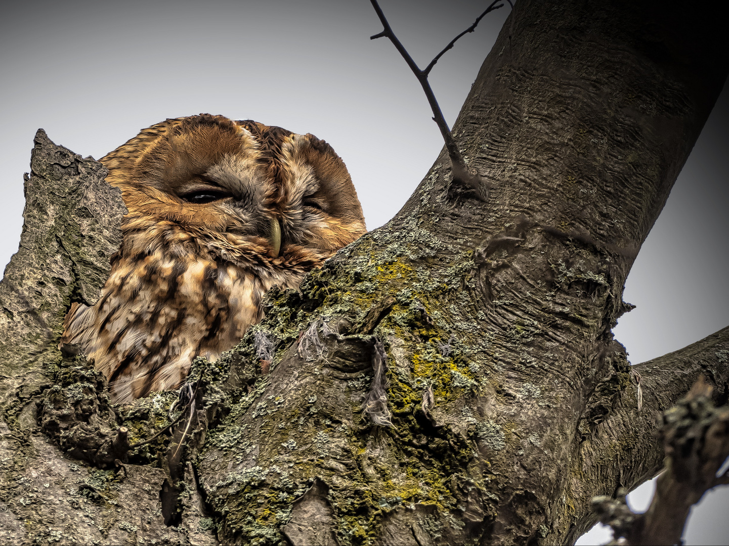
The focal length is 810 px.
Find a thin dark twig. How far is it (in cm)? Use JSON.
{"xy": [176, 418], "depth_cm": 41.8}
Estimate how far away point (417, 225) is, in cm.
46.4
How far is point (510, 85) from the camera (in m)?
0.493
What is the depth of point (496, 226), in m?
0.456
